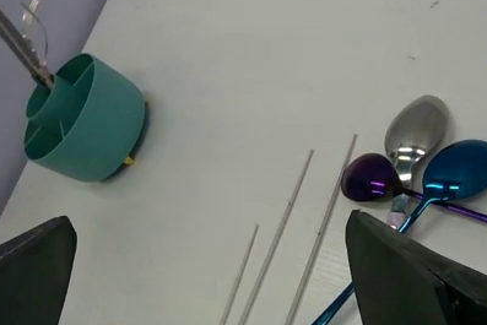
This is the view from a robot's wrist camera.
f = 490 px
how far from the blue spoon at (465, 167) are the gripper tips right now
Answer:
22.4 centimeters.
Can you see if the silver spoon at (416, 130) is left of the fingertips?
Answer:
No.
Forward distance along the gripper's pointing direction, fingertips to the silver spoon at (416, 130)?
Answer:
15.6 centimeters.
